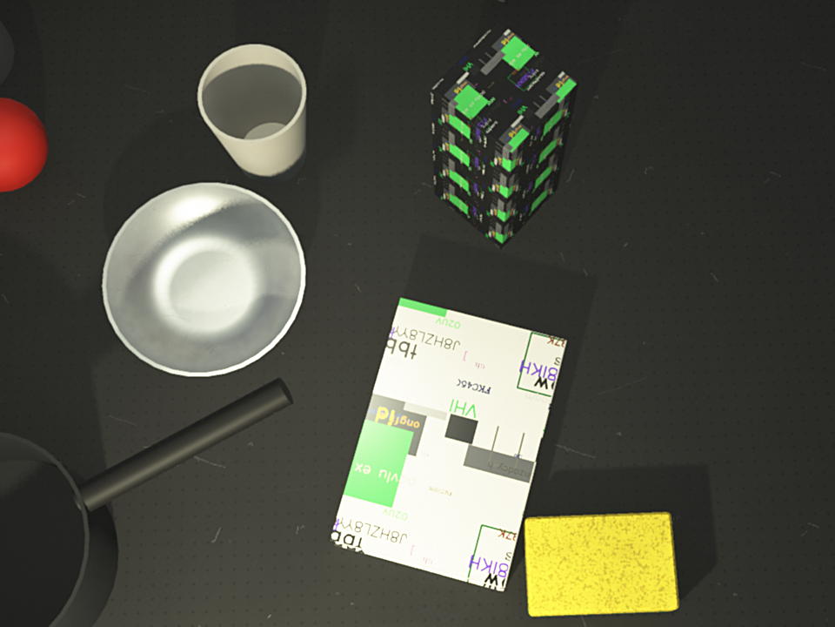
depth reading for the cup at x=257, y=110: 109.3cm
closer: the box at x=500, y=133 or the bowl at x=203, y=279: the box
direct distance the point at x=657, y=381–the bowl at x=203, y=279: 38.1cm
the book at x=450, y=444 depth (from camera): 100.2cm
camera depth of the point at x=165, y=441: 93.4cm
the book at x=450, y=444 to the box at x=500, y=133 straight line: 25.1cm
3D distance between the cup at x=257, y=110 and the point at x=631, y=575: 48.6cm
